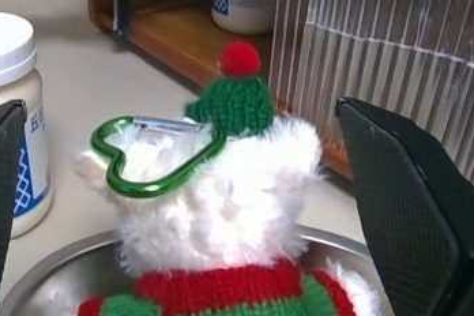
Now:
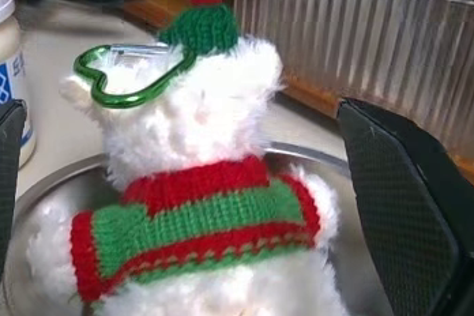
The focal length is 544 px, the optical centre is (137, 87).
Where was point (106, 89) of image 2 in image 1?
[124, 172]
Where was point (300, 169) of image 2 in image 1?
[337, 266]
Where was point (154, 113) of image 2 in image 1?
[176, 203]
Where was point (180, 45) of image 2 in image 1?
[209, 124]
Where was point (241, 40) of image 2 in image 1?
[277, 119]
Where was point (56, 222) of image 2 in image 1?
[61, 308]
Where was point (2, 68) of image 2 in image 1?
hidden
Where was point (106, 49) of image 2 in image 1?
[128, 121]
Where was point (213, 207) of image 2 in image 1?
out of view
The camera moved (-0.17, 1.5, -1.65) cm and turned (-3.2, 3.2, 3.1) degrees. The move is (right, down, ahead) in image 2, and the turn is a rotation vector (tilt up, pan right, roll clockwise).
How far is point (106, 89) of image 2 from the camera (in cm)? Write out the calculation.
In image 1: (124, 172)
Lens distortion: small
Without the rotation = (124, 172) rotated by (3.2, -3.2, -3.1) degrees = (98, 143)
Shift in y = 143 − 89 = 54 px
Pixels from centre = 143 − 87 = 56 px
Depth = (focal length × move down − pixels from centre × move ahead) ÷ shift = (544 × 1.5 − 56 × (-1.65)) ÷ 54 = (816 − (-92.4)) ÷ 54 = 908.4 ÷ 54 = 16.8 cm
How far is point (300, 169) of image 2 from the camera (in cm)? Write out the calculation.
In image 1: (337, 266)
Lens distortion: small
Without the rotation = (337, 266) rotated by (3.2, -3.2, -3.1) degrees = (309, 220)
Shift in y = 220 − 169 = 51 px
Pixels from centre = 220 − 87 = 133 px
Depth = (focal length × move down − pixels from centre × move ahead) ÷ shift = (544 × 1.5 − 133 × (-1.65)) ÷ 51 = (816 − (-219.45)) ÷ 51 = 1035.45 ÷ 51 = 20.3 cm
